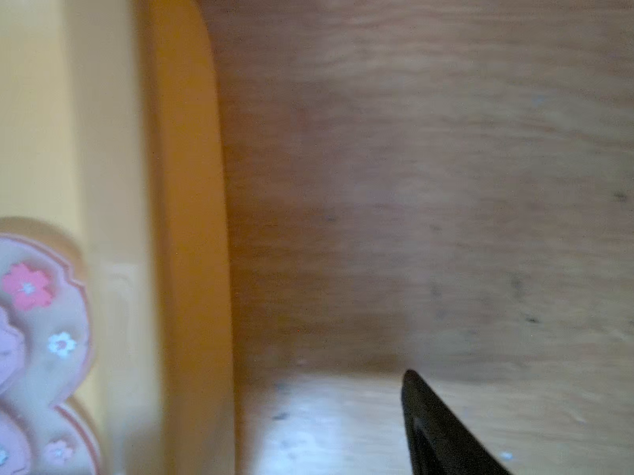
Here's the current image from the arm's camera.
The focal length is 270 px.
- How far from the camera would you say the spot at pixel (413, 135) is in centimeters?
- 9.9 cm
- How much distance separates the camera from the spot at pixel (618, 59) in centimeters?
- 10.0 cm
- How far apart, point to point, are the spot at pixel (2, 428) and the spot at pixel (392, 398) in centimeters?
- 15.2 cm
- Taking depth into account, what's the distance between the spot at pixel (526, 268) and the spot at pixel (413, 135) in centimeters?
- 6.3 cm
- Along the viewing direction, how far away is the spot at pixel (233, 35) in centimeters?
- 9.4 cm
- From this vantage point, how far off is the spot at pixel (392, 398) in centimeters?
- 10.5 cm
- What's the camera depth reading for the spot at pixel (526, 268) in centimeters?
- 10.3 cm
- Where along the depth axis is the spot at pixel (2, 428), counting from the camera in centimeters?
- 9.8 cm
